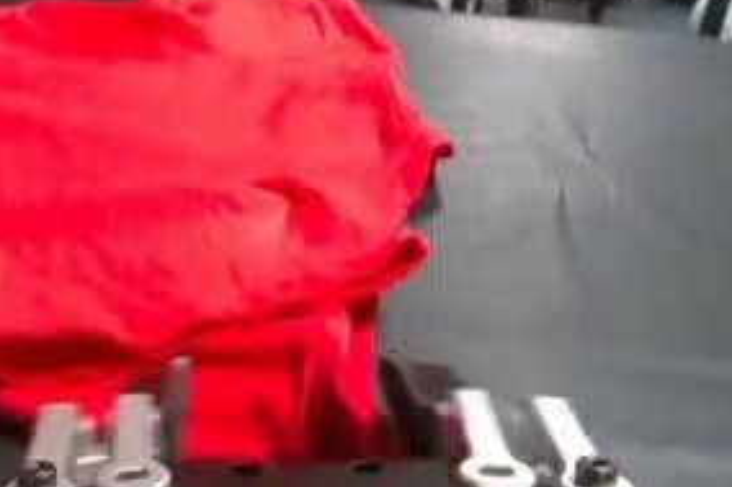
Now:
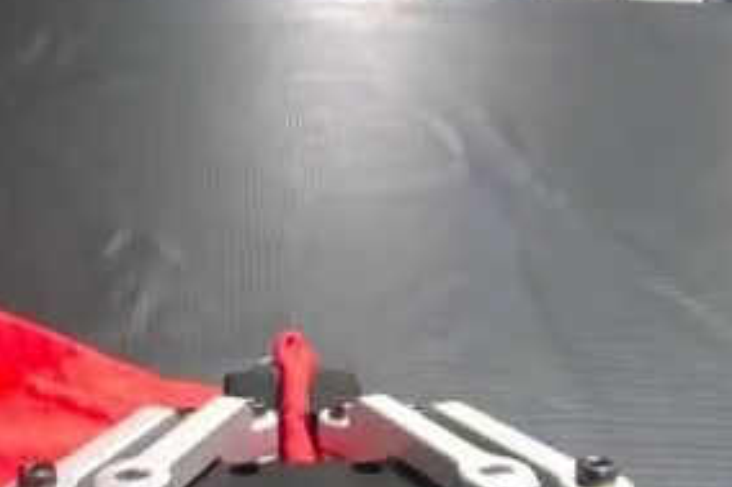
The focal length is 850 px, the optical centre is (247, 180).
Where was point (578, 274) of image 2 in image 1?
[607, 221]
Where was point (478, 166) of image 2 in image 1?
[545, 146]
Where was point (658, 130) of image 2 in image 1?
[711, 135]
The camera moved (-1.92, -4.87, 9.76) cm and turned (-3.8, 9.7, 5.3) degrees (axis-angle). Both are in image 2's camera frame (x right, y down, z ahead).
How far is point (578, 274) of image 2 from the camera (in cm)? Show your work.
In image 1: (607, 221)
Lens distortion: small
Without the rotation = (607, 221) rotated by (3.8, -9.7, -5.3) degrees = (447, 139)
Disparity in y = 139 − 274 = -135 px
Pixels from centre = 139 − 180 = -41 px
Depth = (focal length × move down − pixels from centre × move ahead) / disparity = (850 × (-4.87) − (-41) × 9.76) / (-135) = (-4139.5 − (-400.16)) / (-135) = -3739.34 / (-135) = 27.7 cm
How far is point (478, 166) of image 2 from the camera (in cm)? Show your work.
In image 1: (545, 146)
Lens distortion: small
Without the rotation = (545, 146) rotated by (3.8, -9.7, -5.3) degrees = (386, 72)
Disparity in y = 72 − 166 = -94 px
Pixels from centre = 72 − 180 = -108 px
Depth = (focal length × move down − pixels from centre × move ahead) / disparity = (850 × (-4.87) − (-108) × 9.76) / (-94) = (-4139.5 − (-1054.08)) / (-94) = -3085.42 / (-94) = 32.8 cm
